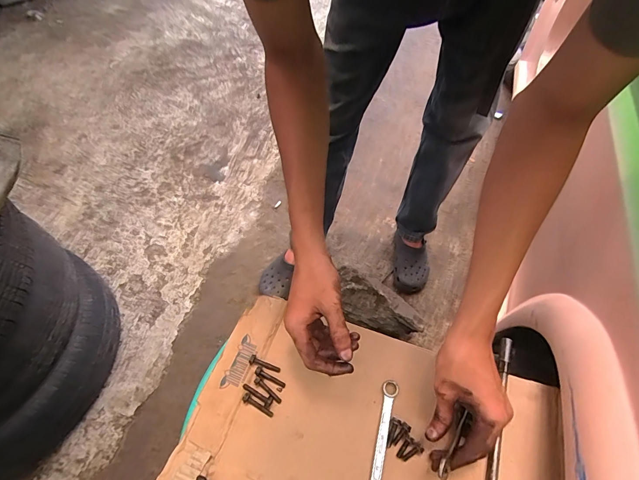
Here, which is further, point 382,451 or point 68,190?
point 68,190

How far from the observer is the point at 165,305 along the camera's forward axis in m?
0.97

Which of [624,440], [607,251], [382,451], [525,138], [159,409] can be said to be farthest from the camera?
[159,409]

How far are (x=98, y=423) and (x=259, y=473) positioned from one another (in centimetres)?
65.3

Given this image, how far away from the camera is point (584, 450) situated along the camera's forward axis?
0.29 metres

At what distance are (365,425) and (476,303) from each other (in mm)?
190

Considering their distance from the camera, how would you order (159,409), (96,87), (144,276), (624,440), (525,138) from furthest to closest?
(96,87) > (144,276) > (159,409) > (525,138) > (624,440)

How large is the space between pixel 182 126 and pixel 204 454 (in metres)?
1.33

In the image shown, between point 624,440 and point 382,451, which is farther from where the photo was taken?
point 382,451

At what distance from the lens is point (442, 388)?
0.35 m

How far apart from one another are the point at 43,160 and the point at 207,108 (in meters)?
0.64

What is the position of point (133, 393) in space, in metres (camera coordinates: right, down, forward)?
(-0.457, 0.376, 0.838)

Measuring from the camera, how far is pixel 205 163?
51.19 inches

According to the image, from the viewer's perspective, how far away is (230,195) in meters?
1.22

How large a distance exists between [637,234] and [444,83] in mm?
454

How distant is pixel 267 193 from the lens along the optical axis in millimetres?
1188

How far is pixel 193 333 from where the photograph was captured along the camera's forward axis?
93.2 cm

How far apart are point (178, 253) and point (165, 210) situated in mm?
202

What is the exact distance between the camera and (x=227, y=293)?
100.0 centimetres

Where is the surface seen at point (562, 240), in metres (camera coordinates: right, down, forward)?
(0.359, 0.000, 0.504)

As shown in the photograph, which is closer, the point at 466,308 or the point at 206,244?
the point at 466,308

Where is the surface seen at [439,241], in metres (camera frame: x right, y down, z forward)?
(0.394, 0.005, 1.122)

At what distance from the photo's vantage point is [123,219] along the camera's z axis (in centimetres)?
114.8
